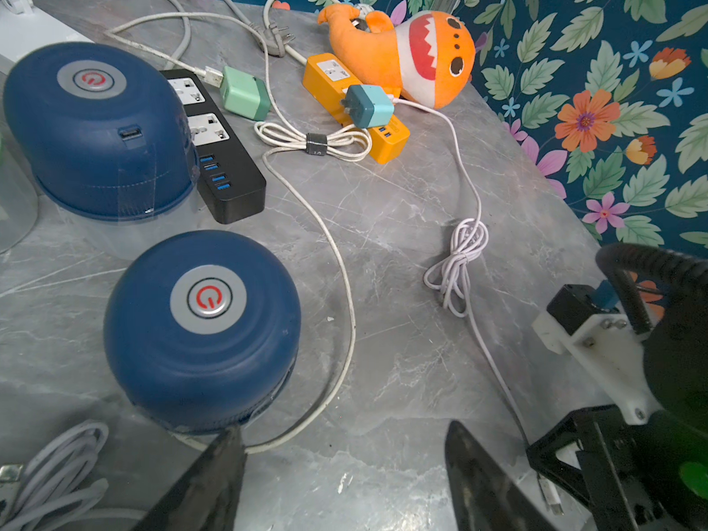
Work out which of the spot at (53, 303) and the spot at (174, 510) is closer to the camera.
Answer:
the spot at (174, 510)
Relative to the camera, is the spot at (413, 143) farther off than the spot at (518, 350)? Write 1 for yes and 0 for no.
Answer:
1
Judging from the image, how far is the spot at (207, 101) from the spot at (413, 143) in m? No need to be exact.
Answer:
0.27 m
The spot at (697, 156) vs the spot at (386, 442): how much deeper into the scene is the first in m? No need to be exact.
Answer:
0.19 m
How far off is the spot at (207, 101) from whoever took this picture in m? No need to be exact.
Answer:
0.29 m
